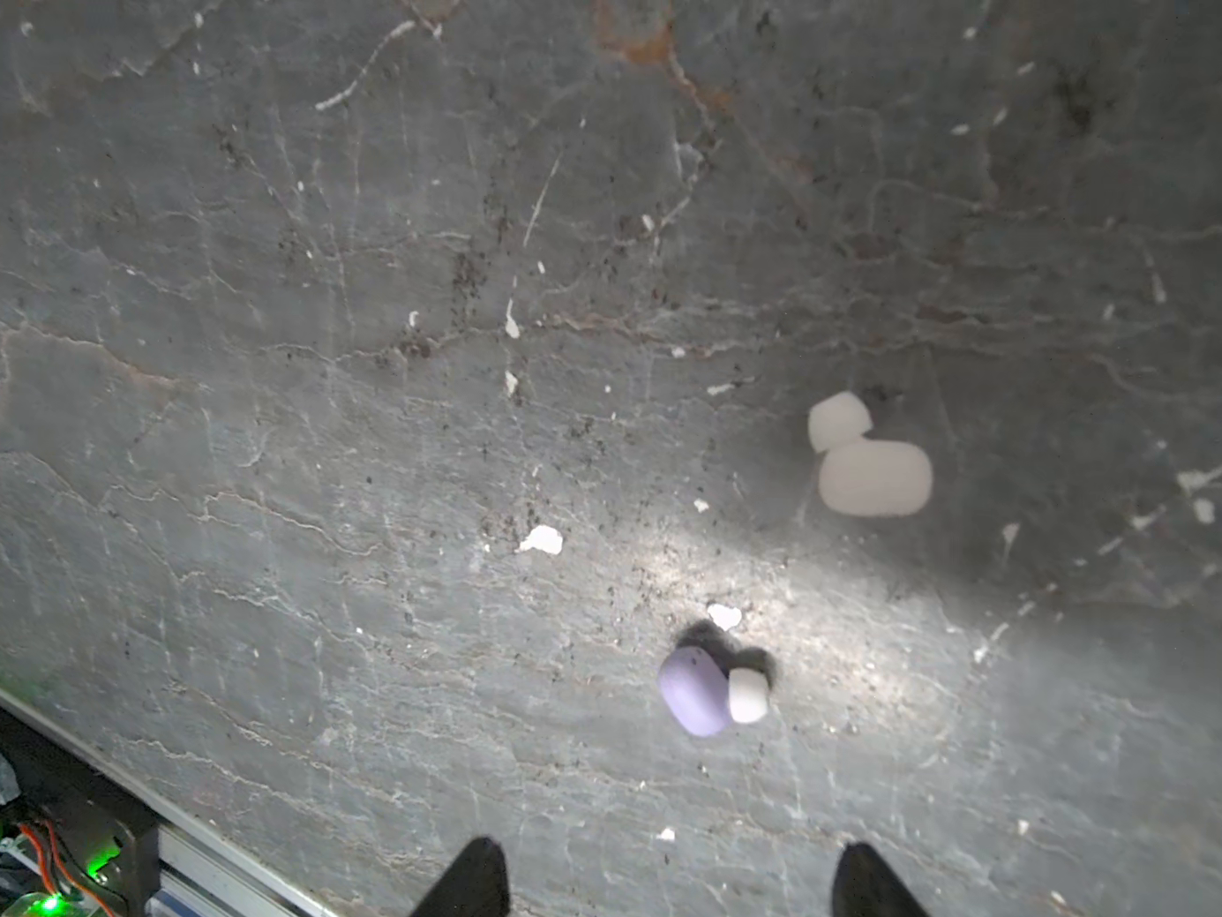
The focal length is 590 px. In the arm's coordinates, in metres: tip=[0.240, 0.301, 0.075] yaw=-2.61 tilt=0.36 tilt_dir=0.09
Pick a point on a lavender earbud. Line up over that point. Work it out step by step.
Lavender earbud: pixel (693, 690)
Spot straight below the gripper: (739, 683)
Error right in the image ≈ -0.011 m
Error up in the image ≈ -0.001 m
Image right, in the arm's axes = (cos(yaw), sin(yaw)) = (cos(-2.61), sin(-2.61)) = (-0.862, -0.507)
Image up, in the arm's axes = (-sin(yaw), cos(yaw)) = (0.507, -0.862)
Move = error right · image right + error up · image up = -0.011 · (-0.862, -0.507) + (-0.001) · (0.507, -0.862) = (0.009, 0.006) m
Goal = tip + move = (0.240, 0.301) + (0.009, 0.006) = (0.249, 0.307) m
Distance to move = √(0.009² + 0.006²) = 0.011 m
Lined up before moving (within 0.02 m)? 0.011 < 0.02, so yes
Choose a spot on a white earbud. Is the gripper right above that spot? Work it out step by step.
White earbud: pixel (869, 474)
Spot straight below the gripper: (739, 683)
Error right in the image ≈ 0.025 m
Error up in the image ≈ 0.052 m
Image right, in the arm's axes = (cos(yaw), sin(yaw)) = (cos(-2.61), sin(-2.61)) = (-0.862, -0.507)
Image up, in the arm's axes = (-sin(yaw), cos(yaw)) = (0.507, -0.862)
Move = error right · image right + error up · image up = 0.025 · (-0.862, -0.507) + 0.052 · (0.507, -0.862) = (0.005, -0.057) m
Goal = tip + move = (0.240, 0.301) + (0.005, -0.057) = (0.245, 0.244) m
Distance to move = √(0.005² + (-0.057)²) = 0.057 m
Lined up (within 0.02 m)? 0.057 ≥ 0.02, so no
